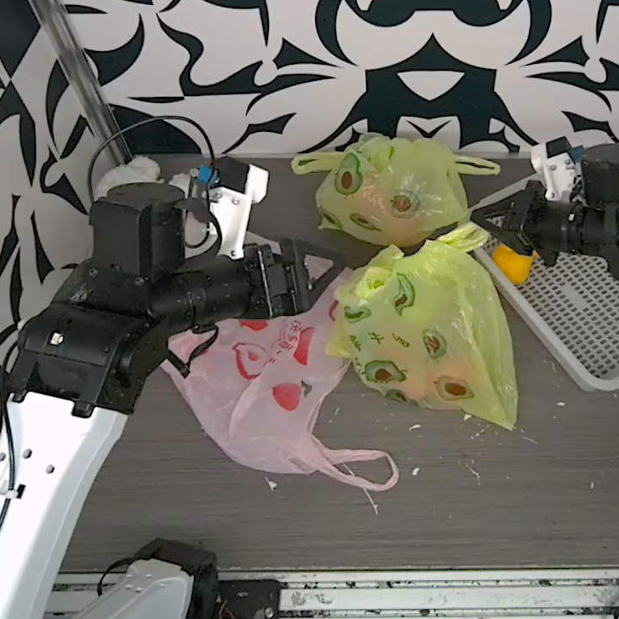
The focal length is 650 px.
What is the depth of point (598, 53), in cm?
111.1
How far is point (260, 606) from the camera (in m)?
0.752
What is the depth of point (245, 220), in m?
0.577
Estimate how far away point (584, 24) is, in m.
1.067
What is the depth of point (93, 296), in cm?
48.3
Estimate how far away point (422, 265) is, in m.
0.755
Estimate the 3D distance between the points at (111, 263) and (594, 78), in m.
0.927
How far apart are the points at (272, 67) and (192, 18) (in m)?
0.151
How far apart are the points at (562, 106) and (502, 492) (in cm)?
68.2
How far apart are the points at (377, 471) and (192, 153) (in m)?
0.721
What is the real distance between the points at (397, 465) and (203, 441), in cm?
26.0
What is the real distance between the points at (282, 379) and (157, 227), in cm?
50.6
